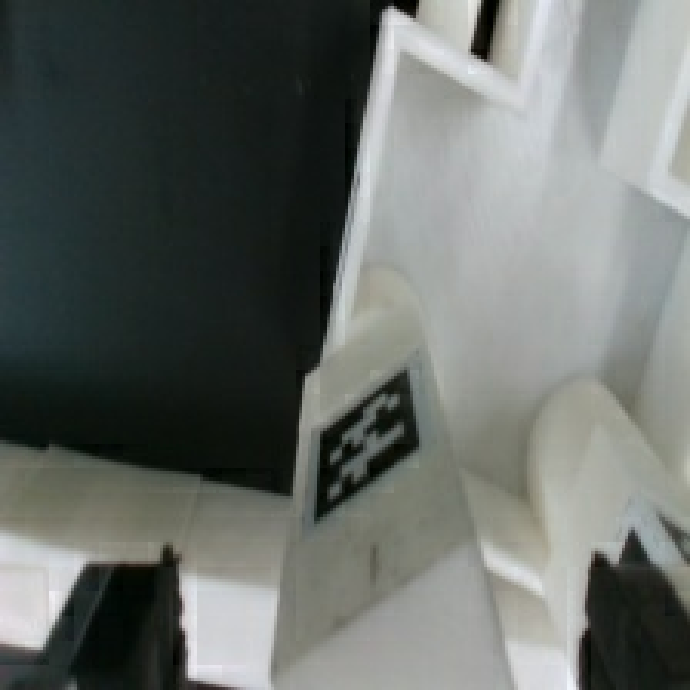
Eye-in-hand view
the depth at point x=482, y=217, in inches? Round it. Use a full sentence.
In this image, the depth of point x=482, y=217 is roughly 6 inches.
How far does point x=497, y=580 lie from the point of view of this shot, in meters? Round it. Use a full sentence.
Point x=497, y=580 is at a depth of 0.15 meters.
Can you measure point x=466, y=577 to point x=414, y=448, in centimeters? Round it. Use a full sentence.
Point x=466, y=577 and point x=414, y=448 sit about 2 centimeters from each other.
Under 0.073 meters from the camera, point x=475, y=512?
No.
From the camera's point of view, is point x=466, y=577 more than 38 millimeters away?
Yes.
